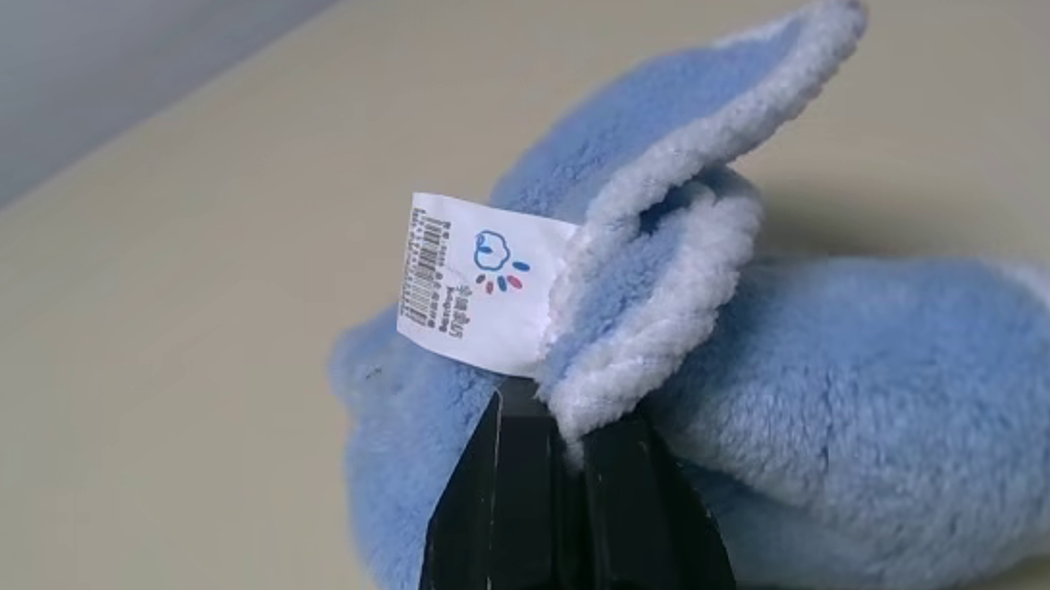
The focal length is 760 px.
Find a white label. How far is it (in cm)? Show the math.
Position in the image: (472, 278)
Endpoints: (463, 362), (496, 208)
Size in the image = sqrt((496 - 463)^2 + (362 - 208)^2) = 157 px
True size: about 2.7 cm
Depth = focal length * true size / size in the image = 760 * 2.7 / 157 = 13.1 cm
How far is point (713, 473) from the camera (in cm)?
12.2
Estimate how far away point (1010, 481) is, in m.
0.10
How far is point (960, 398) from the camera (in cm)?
10.7
